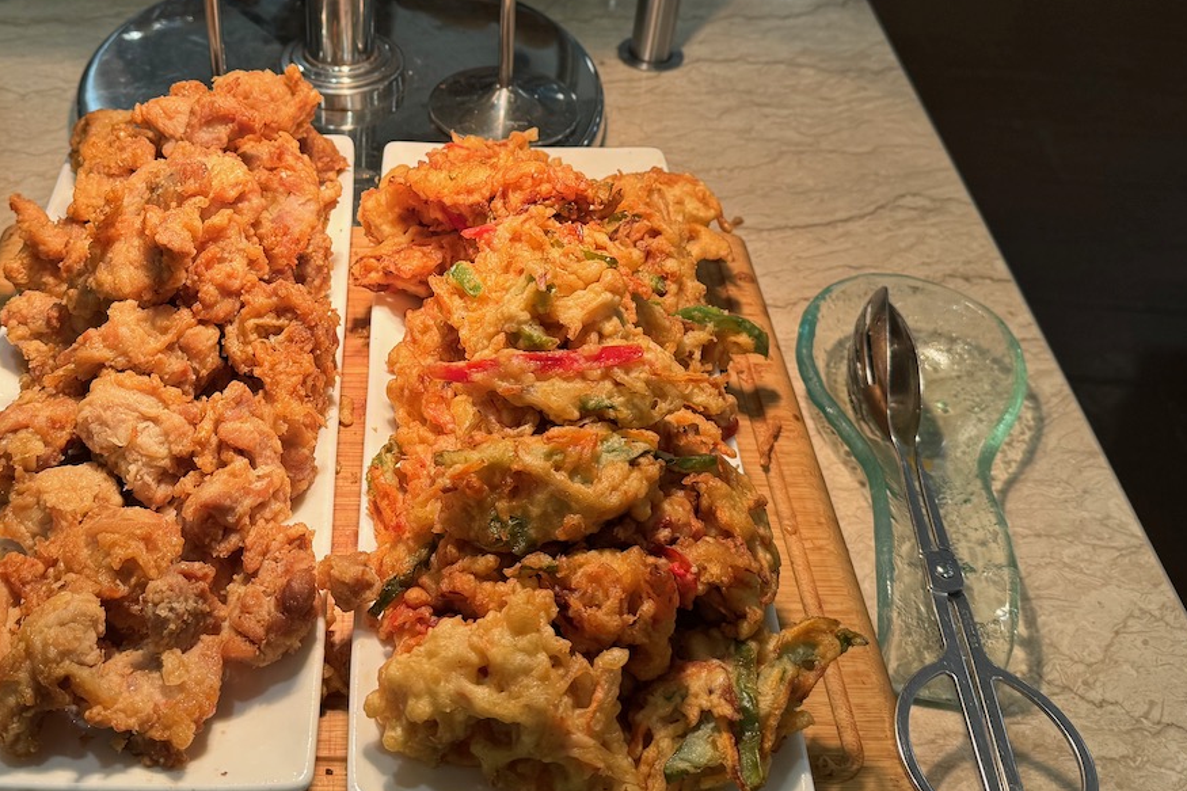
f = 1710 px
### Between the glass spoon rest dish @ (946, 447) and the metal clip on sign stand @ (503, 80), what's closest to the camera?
the glass spoon rest dish

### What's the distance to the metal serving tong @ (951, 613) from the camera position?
65.4 cm

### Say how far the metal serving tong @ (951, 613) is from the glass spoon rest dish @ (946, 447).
13.9 cm

